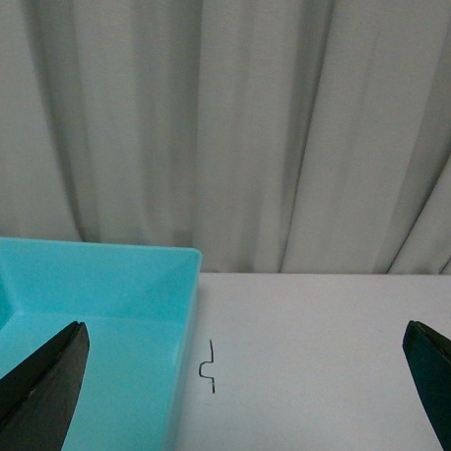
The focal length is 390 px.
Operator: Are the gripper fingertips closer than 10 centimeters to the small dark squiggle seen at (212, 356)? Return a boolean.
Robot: False
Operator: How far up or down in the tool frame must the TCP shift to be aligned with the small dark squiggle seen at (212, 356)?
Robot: Down: 25.1 centimeters
